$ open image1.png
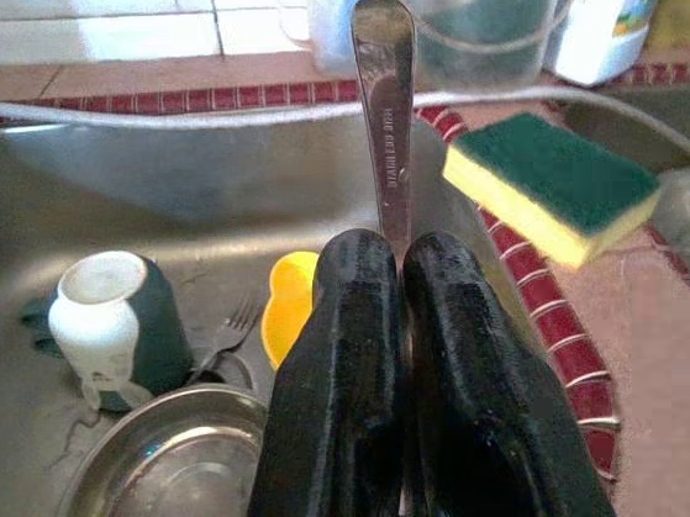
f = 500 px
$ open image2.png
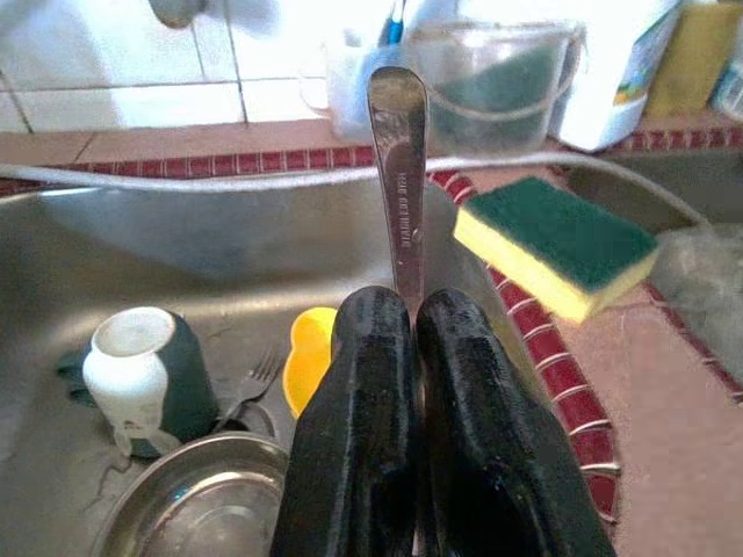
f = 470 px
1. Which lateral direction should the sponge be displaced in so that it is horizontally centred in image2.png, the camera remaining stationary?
Left.
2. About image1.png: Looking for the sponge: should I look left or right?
Right.
